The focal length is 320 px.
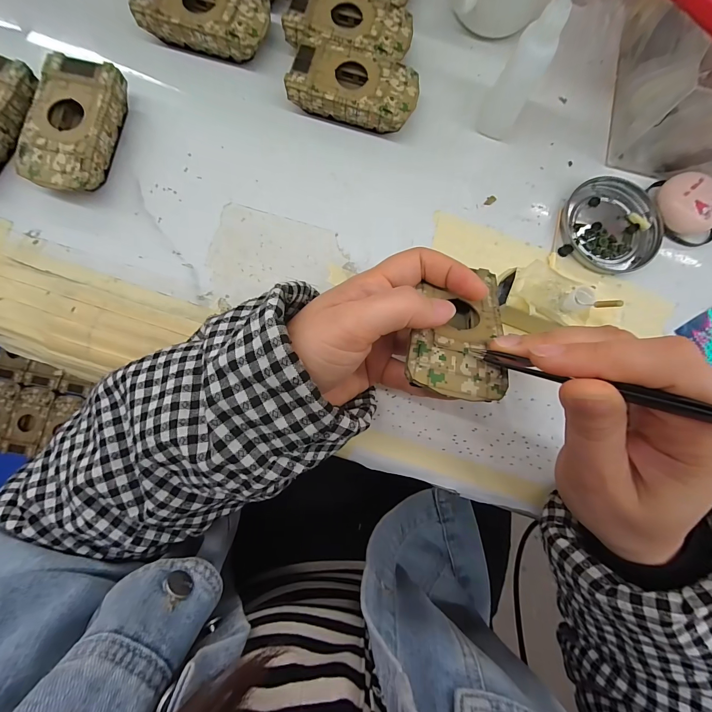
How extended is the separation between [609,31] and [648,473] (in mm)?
395

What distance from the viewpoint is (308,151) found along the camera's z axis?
0.26 meters

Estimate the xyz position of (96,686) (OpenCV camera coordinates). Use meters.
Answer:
(-0.109, 0.139, 0.137)

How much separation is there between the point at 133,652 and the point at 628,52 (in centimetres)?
54.3

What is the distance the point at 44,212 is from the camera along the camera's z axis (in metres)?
0.24

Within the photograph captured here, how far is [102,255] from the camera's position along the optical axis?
24.2 cm

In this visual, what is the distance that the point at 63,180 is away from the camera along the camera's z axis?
0.23 meters

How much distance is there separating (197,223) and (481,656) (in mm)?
371

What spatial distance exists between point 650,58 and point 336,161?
0.27 meters

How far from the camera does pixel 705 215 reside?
0.25 meters

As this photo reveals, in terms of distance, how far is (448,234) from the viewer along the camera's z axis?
25.8 centimetres

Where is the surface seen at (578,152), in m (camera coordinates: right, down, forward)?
(0.188, -0.172, 0.274)

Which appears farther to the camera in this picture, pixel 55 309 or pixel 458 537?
pixel 458 537

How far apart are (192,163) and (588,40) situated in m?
0.37

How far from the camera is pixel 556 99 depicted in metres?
0.28

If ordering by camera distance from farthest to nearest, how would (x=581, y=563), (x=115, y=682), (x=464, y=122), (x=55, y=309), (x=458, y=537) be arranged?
(x=458, y=537)
(x=464, y=122)
(x=55, y=309)
(x=581, y=563)
(x=115, y=682)

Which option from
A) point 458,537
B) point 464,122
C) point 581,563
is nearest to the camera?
point 581,563

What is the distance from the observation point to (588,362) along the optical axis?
0.394 ft

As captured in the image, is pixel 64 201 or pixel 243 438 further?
pixel 64 201

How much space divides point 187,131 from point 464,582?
20.52 inches

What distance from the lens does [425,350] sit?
0.16 meters

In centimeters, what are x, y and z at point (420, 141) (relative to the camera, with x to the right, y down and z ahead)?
(5.4, -17.9, 27.0)

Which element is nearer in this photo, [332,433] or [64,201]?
[332,433]
